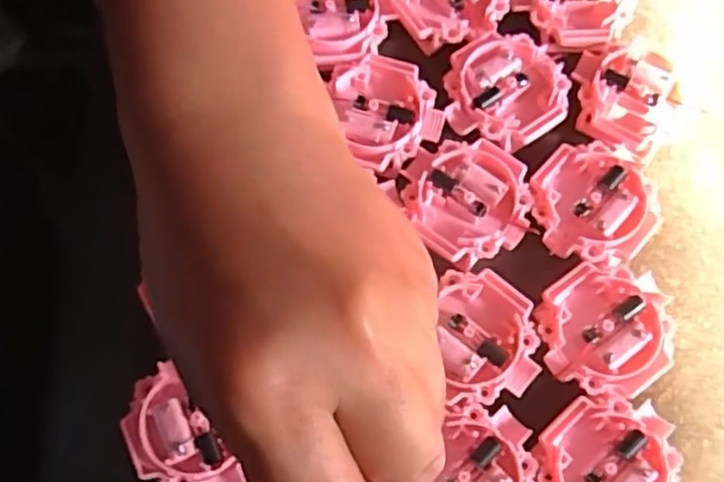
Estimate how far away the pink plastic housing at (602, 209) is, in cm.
28.7
